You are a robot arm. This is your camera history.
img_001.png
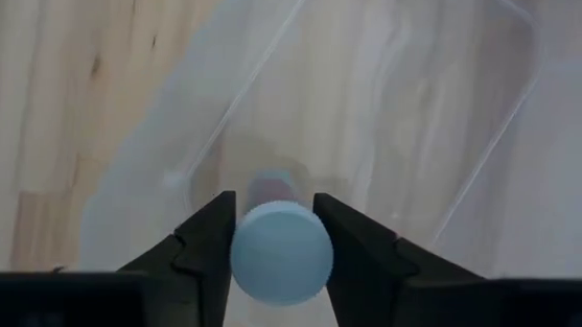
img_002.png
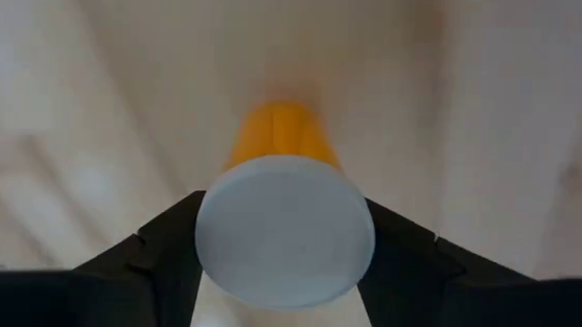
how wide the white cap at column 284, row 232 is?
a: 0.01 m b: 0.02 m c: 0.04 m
c
